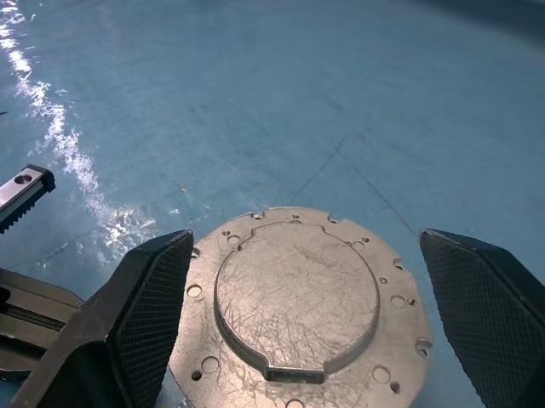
**Tell me the distance between the camera and pixel (232, 338).
A) 6.2 cm
B) 14.4 cm
C) 9.5 cm**
C

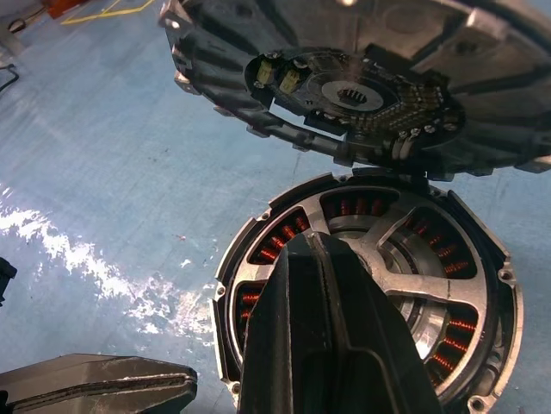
**Tell me the distance between the camera and pixel (341, 318).
A) 13.1 cm
B) 6.2 cm**
B

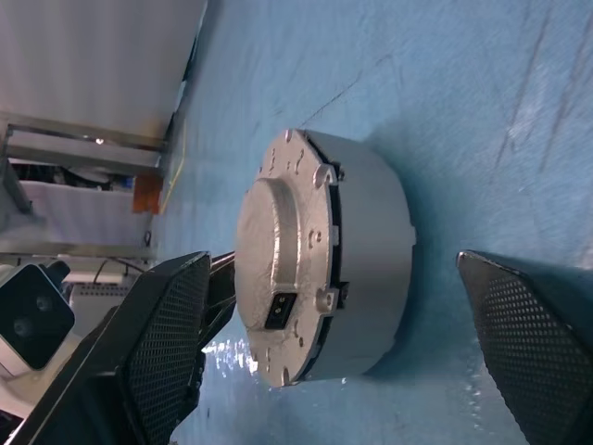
**Tell me the distance between the camera and pixel (455, 57).
A) 11.8 cm
B) 8.1 cm**
A

